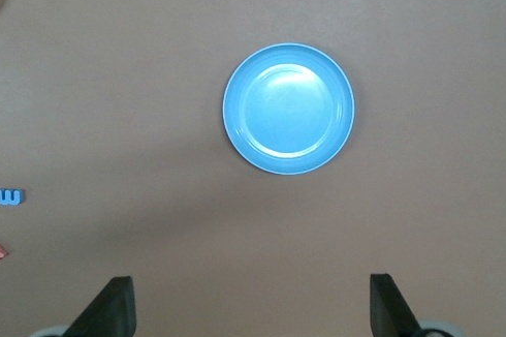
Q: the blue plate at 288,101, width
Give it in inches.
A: 7.7 in
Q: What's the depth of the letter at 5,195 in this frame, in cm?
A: 61.7 cm
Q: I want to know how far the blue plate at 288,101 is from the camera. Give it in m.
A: 0.612 m
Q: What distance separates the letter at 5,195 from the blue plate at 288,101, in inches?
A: 18.3 in
